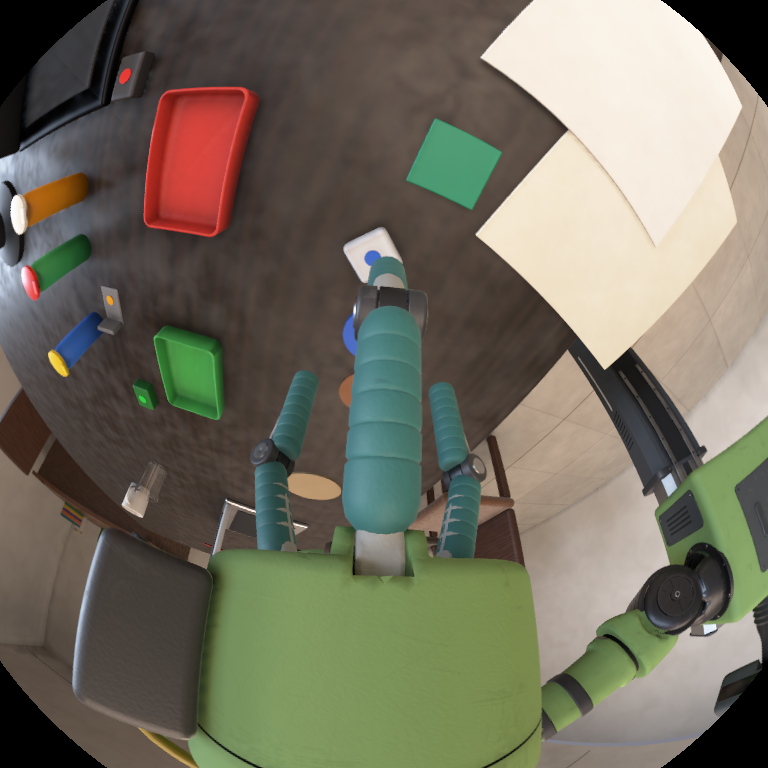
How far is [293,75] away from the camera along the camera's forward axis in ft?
0.38

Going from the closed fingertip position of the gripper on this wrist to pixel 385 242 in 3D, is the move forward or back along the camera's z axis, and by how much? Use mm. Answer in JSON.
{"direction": "forward", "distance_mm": 81}

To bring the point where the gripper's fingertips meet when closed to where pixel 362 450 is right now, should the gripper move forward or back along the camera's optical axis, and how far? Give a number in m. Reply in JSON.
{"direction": "back", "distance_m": 0.085}

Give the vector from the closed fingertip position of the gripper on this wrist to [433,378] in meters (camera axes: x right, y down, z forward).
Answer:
(0.061, 0.003, 0.201)

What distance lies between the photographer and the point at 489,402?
360 millimetres

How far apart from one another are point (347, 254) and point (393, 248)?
3.8 centimetres

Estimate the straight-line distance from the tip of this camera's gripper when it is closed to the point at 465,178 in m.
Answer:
0.17

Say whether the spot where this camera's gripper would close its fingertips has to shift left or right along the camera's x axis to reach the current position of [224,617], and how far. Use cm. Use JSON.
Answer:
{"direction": "left", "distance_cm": 2.2}

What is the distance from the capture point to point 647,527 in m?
1.68

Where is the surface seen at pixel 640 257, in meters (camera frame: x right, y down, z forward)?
(0.280, -0.138, 0.199)

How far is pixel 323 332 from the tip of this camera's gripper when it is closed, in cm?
17.5

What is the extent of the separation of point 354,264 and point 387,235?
0.04 meters

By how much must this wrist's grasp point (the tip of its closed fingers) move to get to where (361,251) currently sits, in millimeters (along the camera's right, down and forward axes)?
(-15, -100, 86)

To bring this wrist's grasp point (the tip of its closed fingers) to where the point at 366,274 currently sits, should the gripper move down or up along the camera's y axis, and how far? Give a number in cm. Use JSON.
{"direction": "up", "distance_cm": 8.4}

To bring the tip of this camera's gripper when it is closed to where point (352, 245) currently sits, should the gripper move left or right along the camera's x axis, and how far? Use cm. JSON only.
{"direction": "left", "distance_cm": 2.3}

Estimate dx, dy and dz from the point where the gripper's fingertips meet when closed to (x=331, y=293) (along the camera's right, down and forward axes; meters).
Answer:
(-0.047, -0.077, 0.128)

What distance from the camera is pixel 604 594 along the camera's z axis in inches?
69.45

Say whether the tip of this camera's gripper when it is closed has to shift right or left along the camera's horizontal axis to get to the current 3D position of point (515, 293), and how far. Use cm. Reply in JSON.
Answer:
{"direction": "right", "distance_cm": 13.3}

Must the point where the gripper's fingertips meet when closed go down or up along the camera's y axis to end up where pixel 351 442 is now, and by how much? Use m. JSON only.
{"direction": "down", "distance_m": 0.019}

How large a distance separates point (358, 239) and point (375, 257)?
0.02 m
